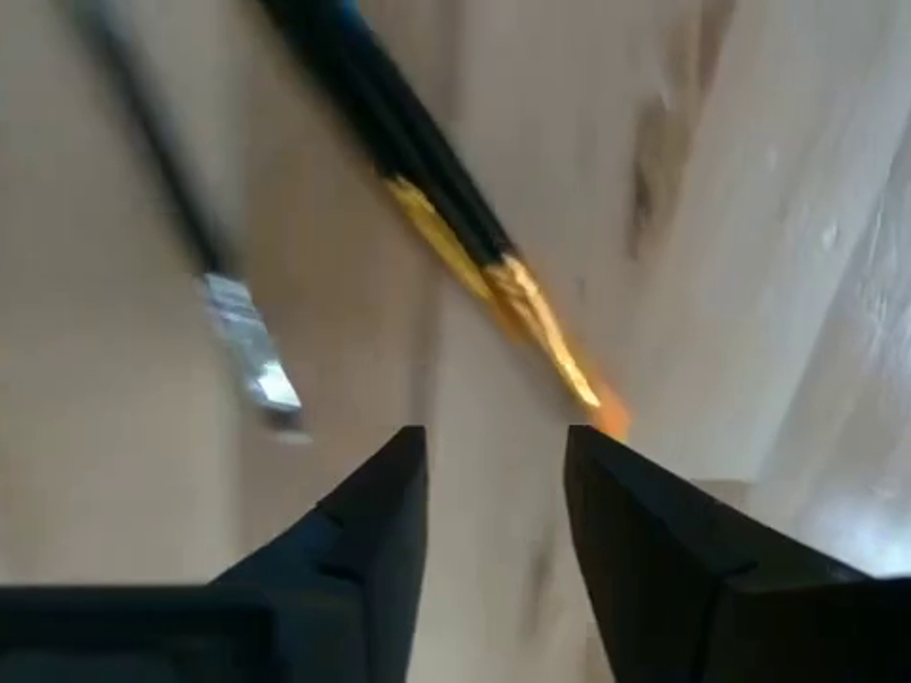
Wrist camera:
1. Is the separation between the thinner silver-ferruled brush at (103, 35) and the tool tip below 200 millimeters? Return JSON.
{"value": true}
